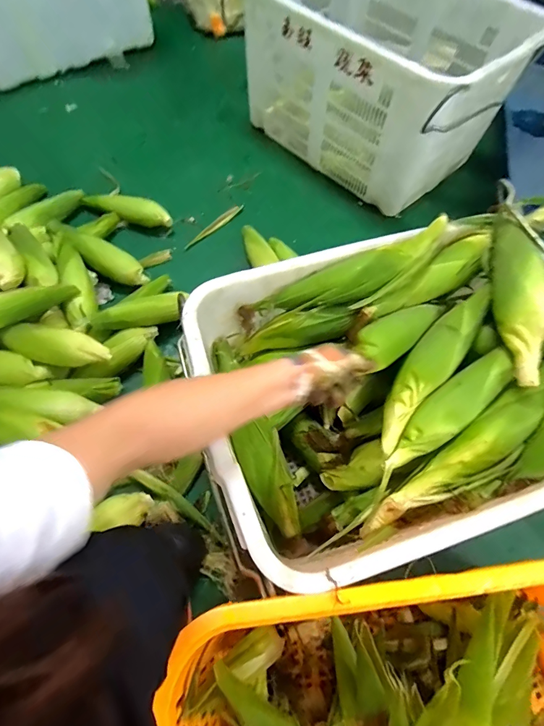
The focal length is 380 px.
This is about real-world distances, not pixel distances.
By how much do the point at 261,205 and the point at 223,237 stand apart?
0.153 metres

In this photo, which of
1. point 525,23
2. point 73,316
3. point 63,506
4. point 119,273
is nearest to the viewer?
point 63,506

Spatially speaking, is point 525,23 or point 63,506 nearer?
point 63,506

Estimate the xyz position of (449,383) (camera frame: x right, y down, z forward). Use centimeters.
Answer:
(26.2, 3.1, 56.2)

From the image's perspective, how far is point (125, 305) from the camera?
2.514ft

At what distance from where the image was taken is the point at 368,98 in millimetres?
892

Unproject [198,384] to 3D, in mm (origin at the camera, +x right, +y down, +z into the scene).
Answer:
(-74, 22, 384)

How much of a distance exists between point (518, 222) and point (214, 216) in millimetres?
732

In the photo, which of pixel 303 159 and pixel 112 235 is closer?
pixel 112 235

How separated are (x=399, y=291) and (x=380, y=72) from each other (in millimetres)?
552

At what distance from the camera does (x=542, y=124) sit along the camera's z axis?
110.4 centimetres

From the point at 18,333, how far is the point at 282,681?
2.392ft

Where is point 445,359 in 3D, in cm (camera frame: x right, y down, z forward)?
(25.9, -0.5, 56.6)

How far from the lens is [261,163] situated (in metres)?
1.132

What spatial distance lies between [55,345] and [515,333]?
0.729 metres

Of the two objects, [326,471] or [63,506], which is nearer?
[63,506]

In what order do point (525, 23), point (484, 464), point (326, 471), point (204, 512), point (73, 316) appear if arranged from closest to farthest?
point (484, 464)
point (326, 471)
point (204, 512)
point (73, 316)
point (525, 23)

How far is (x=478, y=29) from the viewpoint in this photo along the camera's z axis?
1.032m

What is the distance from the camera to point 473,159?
3.524 feet

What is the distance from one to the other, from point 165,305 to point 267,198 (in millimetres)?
483

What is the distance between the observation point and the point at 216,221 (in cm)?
101.2

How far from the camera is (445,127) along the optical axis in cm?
84.3

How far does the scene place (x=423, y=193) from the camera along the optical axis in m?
1.121
